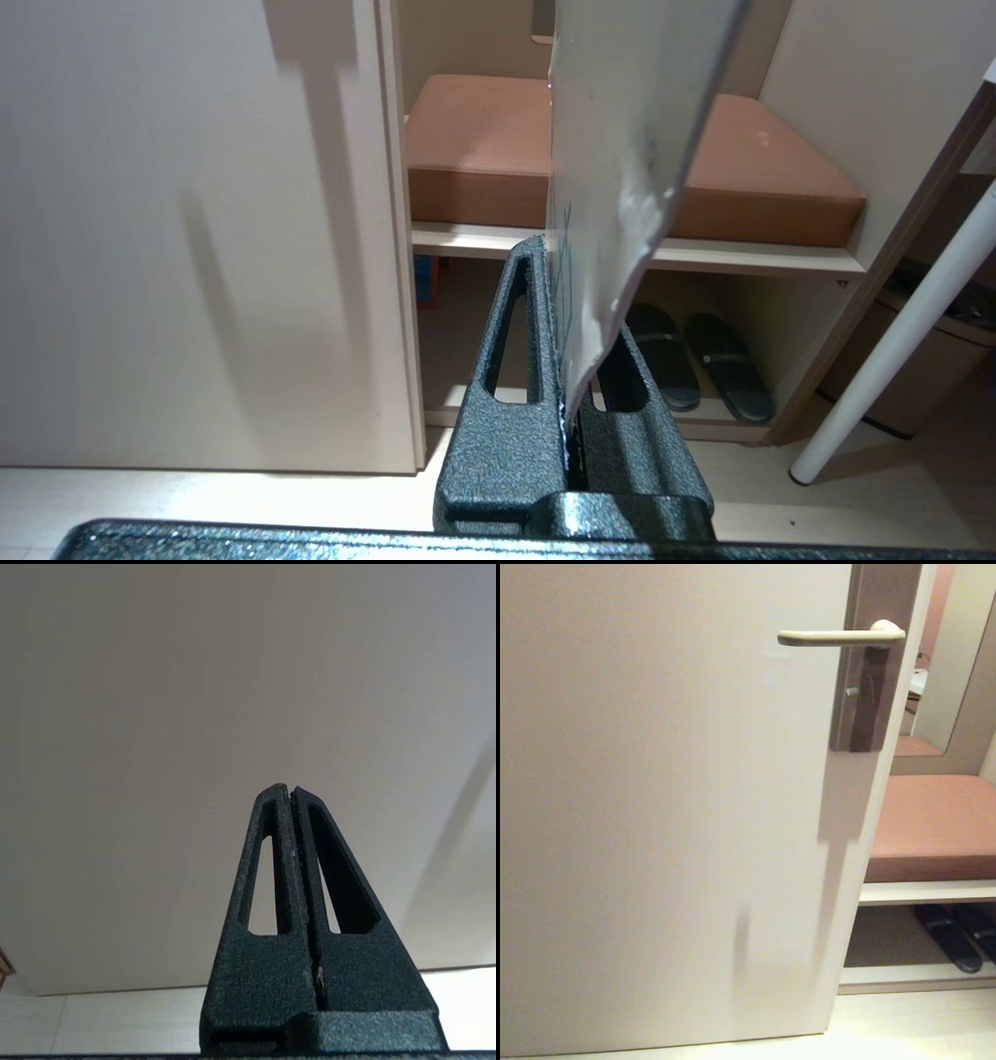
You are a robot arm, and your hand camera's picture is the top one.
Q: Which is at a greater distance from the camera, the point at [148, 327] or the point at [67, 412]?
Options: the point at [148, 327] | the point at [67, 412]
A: the point at [67, 412]
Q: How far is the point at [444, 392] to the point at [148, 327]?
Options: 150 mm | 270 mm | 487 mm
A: 487 mm
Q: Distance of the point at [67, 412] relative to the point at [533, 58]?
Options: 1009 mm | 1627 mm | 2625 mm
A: 1009 mm
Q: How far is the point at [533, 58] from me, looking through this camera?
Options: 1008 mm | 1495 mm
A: 1008 mm
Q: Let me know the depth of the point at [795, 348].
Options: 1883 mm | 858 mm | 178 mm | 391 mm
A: 858 mm
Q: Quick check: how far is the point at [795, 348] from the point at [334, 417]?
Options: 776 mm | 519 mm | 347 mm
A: 776 mm
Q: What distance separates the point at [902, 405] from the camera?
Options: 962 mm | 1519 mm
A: 962 mm
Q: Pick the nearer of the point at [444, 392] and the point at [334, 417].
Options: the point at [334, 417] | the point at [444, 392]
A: the point at [334, 417]
